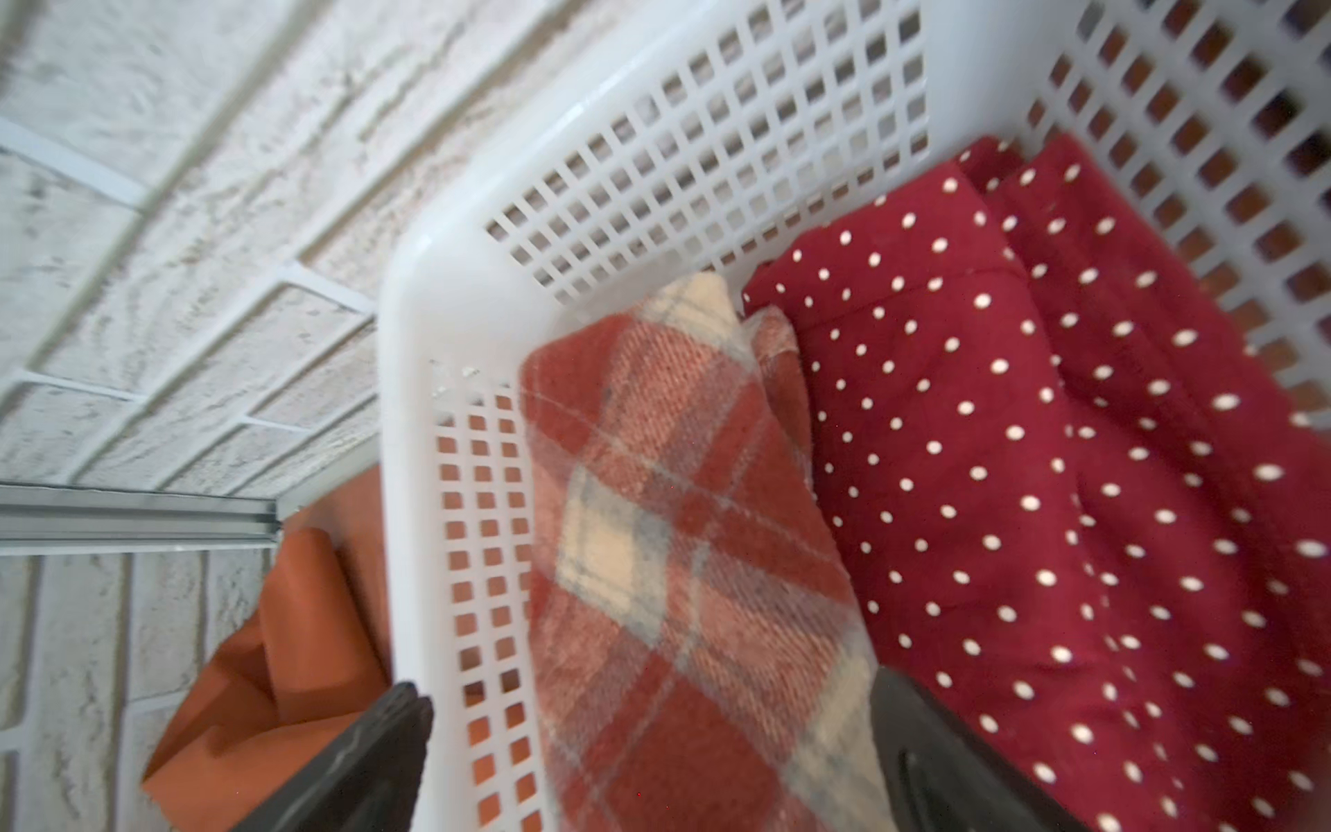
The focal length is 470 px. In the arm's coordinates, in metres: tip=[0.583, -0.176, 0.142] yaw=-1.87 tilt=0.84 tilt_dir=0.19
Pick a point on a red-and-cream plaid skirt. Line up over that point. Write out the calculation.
Red-and-cream plaid skirt: pixel (670, 561)
Where the gripper would land: (722, 655)
Error right in the image ≈ -0.018 m
Error up in the image ≈ 0.023 m
Image right, in the arm's axes = (cos(yaw), sin(yaw)) = (cos(-1.87), sin(-1.87)) = (-0.295, -0.956)
Image up, in the arm's axes = (-sin(yaw), cos(yaw)) = (0.956, -0.295)
Move = error right · image right + error up · image up = -0.018 · (-0.295, -0.956) + 0.023 · (0.956, -0.295) = (0.027, 0.010) m
New position = tip + move = (0.583, -0.176) + (0.027, 0.010) = (0.610, -0.166) m
Distance to move = √(0.027² + 0.010²) = 0.029 m
Lined up already (within 0.02 m)? 0.029 ≥ 0.02, so no
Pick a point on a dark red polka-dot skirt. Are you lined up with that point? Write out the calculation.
Dark red polka-dot skirt: pixel (1009, 469)
Where the gripper would land: (722, 655)
Error right in the image ≈ 0.075 m
Error up in the image ≈ 0.045 m
Image right, in the arm's axes = (cos(yaw), sin(yaw)) = (cos(-1.87), sin(-1.87)) = (-0.295, -0.956)
Image up, in the arm's axes = (-sin(yaw), cos(yaw)) = (0.956, -0.295)
Move = error right · image right + error up · image up = 0.075 · (-0.295, -0.956) + 0.045 · (0.956, -0.295) = (0.021, -0.085) m
New position = tip + move = (0.583, -0.176) + (0.021, -0.085) = (0.604, -0.261) m
Distance to move = √(0.021² + (-0.085)²) = 0.088 m
Lined up (within 0.02 m)? 0.088 ≥ 0.02, so no
